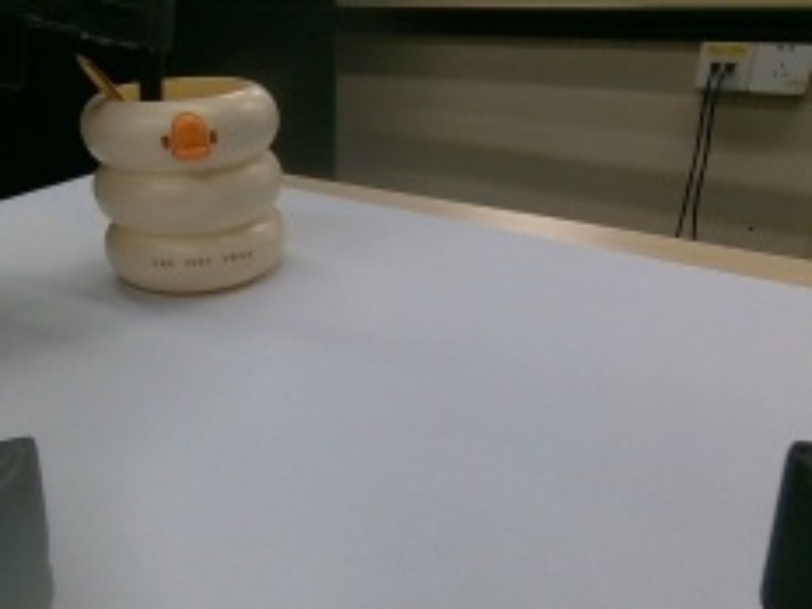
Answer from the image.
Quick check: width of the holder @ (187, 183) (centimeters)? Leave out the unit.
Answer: 9.7
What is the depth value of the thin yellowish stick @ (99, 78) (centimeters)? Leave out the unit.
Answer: 36.3
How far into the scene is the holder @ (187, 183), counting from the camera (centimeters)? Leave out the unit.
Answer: 37.6
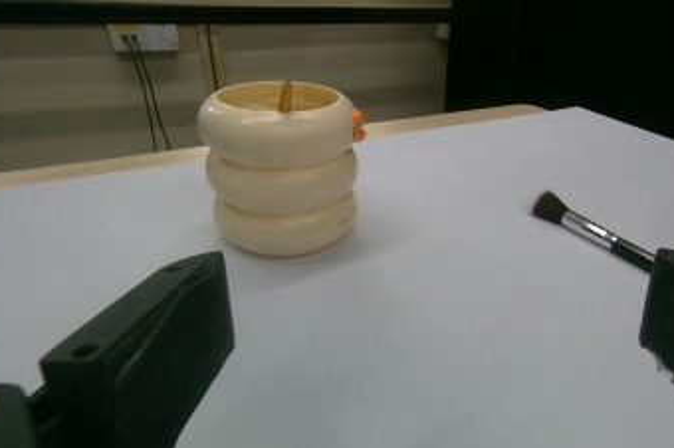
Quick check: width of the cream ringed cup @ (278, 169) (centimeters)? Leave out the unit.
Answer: 9.8
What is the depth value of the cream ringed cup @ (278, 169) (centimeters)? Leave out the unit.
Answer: 26.2
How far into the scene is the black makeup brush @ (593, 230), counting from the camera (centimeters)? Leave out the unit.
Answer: 33.9
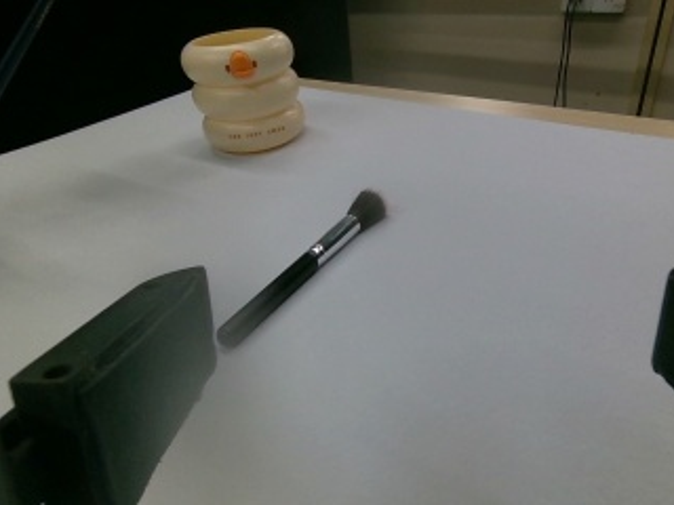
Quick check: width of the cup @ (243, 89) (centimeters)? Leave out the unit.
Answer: 9.7
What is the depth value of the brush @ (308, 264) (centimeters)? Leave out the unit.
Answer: 27.4
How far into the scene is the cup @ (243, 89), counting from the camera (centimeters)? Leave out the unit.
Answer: 40.7
